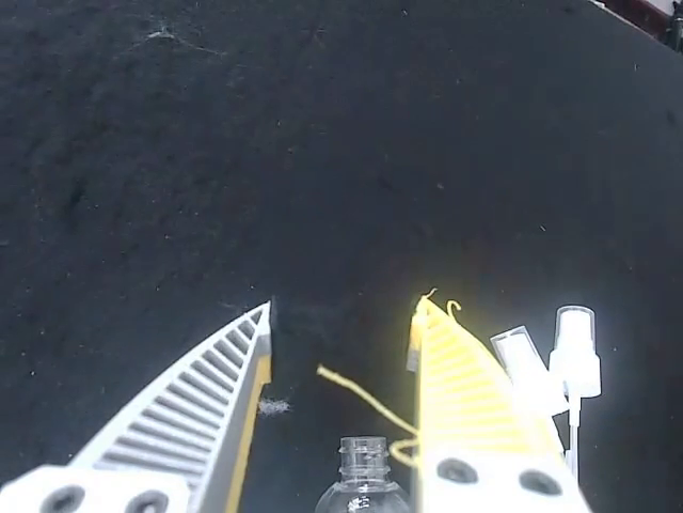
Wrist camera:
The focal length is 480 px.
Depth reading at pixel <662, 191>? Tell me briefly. Close to 30.5 cm.
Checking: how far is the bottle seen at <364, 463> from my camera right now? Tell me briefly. Maybe 18.9 cm.
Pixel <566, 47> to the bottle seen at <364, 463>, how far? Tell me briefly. Close to 29.7 cm.
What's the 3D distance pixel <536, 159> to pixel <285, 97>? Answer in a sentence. I get 15.1 cm.
